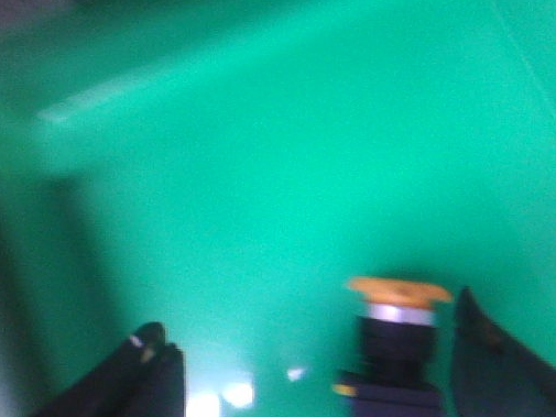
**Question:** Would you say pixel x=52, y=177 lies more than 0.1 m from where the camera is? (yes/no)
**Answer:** Yes.

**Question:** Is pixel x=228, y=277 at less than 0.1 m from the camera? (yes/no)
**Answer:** No.

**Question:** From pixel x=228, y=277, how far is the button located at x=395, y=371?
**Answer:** Close to 0.080 m.

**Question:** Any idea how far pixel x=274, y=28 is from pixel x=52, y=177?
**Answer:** 0.117 m or so.

